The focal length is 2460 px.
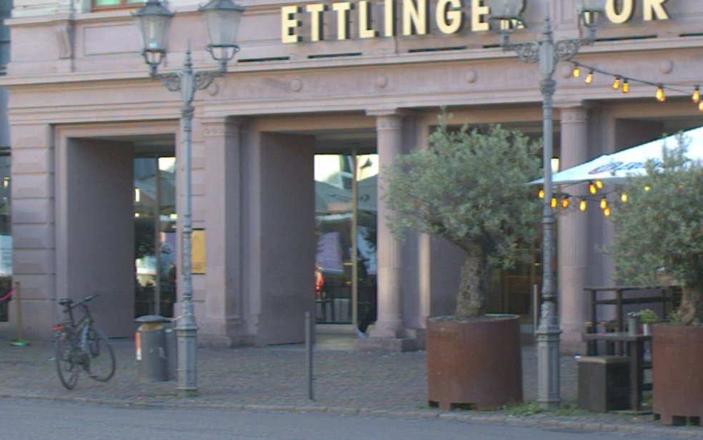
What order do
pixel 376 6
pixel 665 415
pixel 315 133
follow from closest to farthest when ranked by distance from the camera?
pixel 665 415 → pixel 376 6 → pixel 315 133

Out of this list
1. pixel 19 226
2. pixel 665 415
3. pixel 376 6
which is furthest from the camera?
pixel 19 226

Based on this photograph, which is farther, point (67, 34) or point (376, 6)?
point (67, 34)

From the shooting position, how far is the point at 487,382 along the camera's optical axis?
24.3 meters

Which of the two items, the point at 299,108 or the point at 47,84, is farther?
the point at 47,84

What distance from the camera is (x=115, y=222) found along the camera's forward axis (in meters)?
38.0

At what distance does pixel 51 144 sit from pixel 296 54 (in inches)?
193

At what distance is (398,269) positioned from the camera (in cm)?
3772

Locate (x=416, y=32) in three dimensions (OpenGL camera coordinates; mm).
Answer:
(877, 2540, -33665)

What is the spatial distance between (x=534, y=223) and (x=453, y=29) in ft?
30.8

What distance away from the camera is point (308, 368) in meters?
30.4

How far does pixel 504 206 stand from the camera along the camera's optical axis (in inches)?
951

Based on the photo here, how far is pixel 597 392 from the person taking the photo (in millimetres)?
26092

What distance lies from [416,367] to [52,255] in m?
8.92

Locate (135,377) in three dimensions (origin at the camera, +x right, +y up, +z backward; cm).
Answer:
(-257, -186, -2925)

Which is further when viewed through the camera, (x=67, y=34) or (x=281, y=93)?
(x=67, y=34)

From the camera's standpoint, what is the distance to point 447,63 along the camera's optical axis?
33.4 metres

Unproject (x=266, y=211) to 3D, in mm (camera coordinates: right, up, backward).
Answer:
(-1242, 134, -35792)

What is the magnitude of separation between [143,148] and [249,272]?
4.09 meters

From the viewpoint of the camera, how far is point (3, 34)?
126 ft

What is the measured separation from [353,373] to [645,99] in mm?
5652

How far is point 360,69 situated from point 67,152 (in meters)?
5.67

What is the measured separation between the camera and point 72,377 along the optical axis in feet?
95.6
